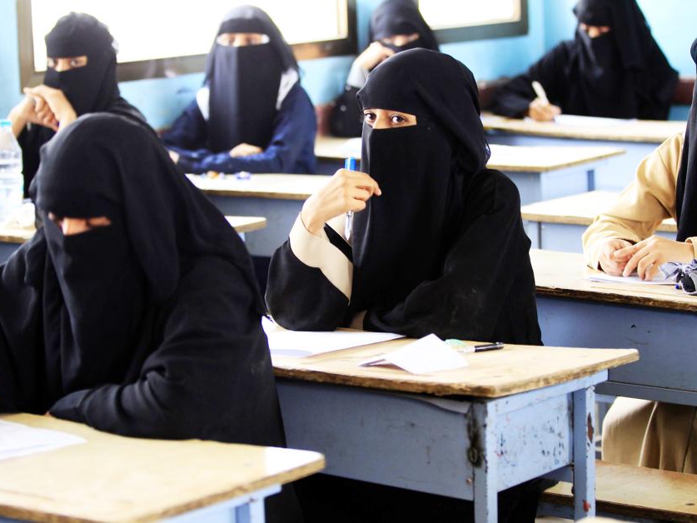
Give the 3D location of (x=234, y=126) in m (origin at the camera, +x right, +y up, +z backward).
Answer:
(-0.49, 0.58, -5.71)

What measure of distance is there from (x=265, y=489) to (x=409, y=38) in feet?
16.4

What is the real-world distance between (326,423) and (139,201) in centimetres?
60

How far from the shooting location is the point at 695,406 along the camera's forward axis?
308 centimetres

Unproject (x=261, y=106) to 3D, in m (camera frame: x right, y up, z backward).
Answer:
(-0.37, 0.67, -5.74)

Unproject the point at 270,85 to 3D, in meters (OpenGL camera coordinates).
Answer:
(-0.34, 0.76, -5.73)

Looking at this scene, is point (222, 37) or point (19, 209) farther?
point (222, 37)

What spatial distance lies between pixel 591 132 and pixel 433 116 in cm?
374

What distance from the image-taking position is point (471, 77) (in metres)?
2.88

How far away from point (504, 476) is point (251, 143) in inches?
142

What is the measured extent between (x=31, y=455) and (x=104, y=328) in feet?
1.07

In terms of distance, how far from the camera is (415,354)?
2.44 m

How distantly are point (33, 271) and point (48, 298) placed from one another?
6 cm

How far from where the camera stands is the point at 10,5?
501 cm

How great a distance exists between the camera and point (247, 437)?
7.47 ft

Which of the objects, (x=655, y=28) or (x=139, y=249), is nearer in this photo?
(x=139, y=249)

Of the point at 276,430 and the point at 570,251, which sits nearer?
the point at 276,430

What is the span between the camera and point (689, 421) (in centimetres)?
308

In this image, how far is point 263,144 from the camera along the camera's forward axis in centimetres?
579

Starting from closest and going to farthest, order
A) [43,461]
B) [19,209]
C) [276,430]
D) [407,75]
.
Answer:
[43,461]
[276,430]
[407,75]
[19,209]

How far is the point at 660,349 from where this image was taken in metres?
2.97

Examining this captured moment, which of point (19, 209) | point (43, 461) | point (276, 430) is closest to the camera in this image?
point (43, 461)

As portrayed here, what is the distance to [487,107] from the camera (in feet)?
24.5
